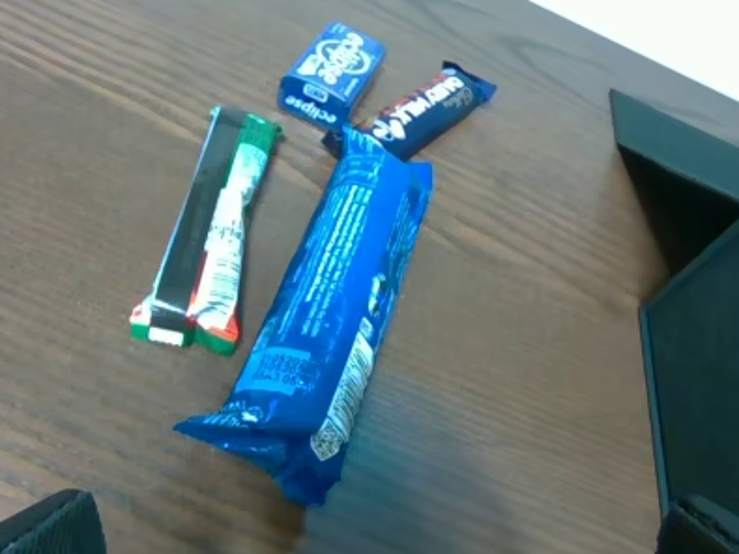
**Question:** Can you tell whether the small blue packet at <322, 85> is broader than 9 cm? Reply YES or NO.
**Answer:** NO

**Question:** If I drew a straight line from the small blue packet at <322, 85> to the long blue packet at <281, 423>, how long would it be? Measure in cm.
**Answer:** 20.7 cm

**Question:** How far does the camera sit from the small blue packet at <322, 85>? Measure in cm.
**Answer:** 32.4 cm

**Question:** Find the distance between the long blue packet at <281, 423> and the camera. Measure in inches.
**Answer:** 7.3 in

